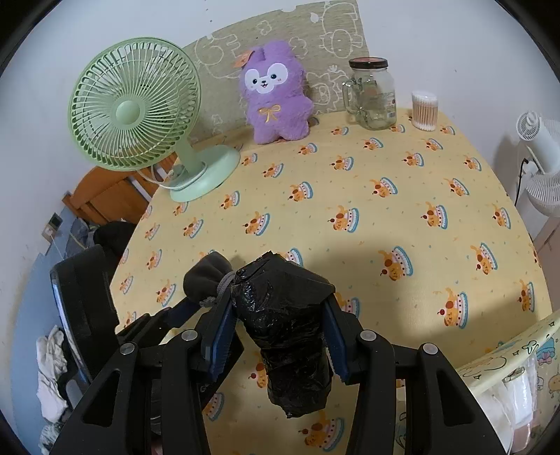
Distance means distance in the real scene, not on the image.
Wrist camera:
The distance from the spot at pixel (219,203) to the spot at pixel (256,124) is 18.1 cm.
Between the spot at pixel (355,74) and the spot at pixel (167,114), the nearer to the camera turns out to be the spot at pixel (167,114).
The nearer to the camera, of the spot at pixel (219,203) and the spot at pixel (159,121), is the spot at pixel (159,121).
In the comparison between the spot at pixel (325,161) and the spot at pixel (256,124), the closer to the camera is the spot at pixel (325,161).
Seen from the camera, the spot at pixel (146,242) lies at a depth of 35.6 cm.
